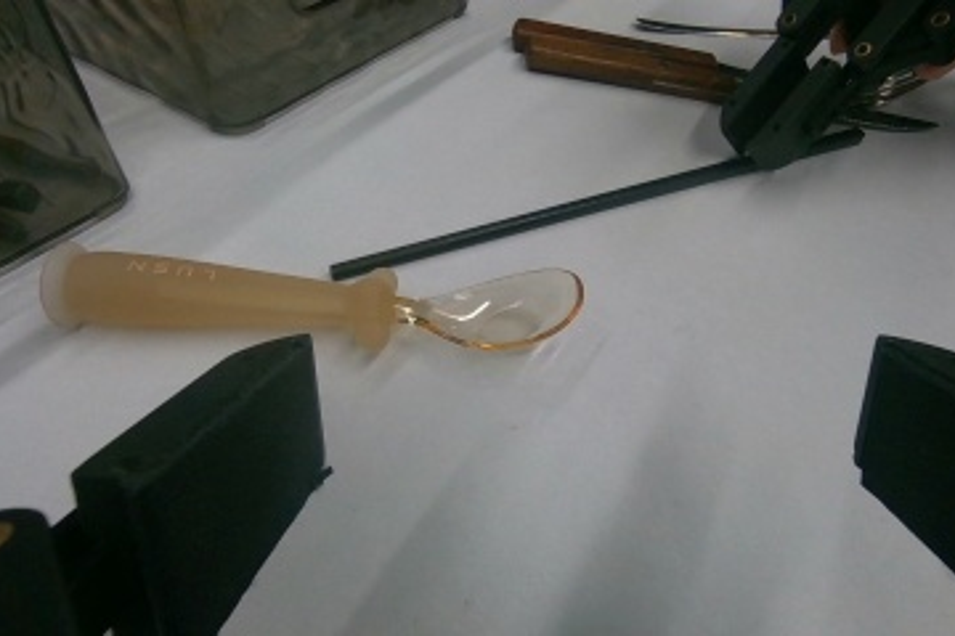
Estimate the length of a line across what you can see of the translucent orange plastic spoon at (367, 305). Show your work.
Real size ≈ 13.0 cm
Endpoints: (44, 288), (573, 316)
Size in pixels = √((573 − 44)² + (316 − 288)²) = 530 px
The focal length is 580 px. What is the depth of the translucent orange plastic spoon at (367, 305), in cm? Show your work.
Depth = focal length × real size / size in pixels = 580 × 13.0 / 530 = 14.2 cm
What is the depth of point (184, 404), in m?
0.067
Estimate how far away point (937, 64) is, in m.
0.192
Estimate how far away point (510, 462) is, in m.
0.135
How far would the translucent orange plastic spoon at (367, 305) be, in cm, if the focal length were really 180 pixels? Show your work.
Depth = focal length × real size / size in pixels = 180 × 13.0 / 530 = 4.4 cm
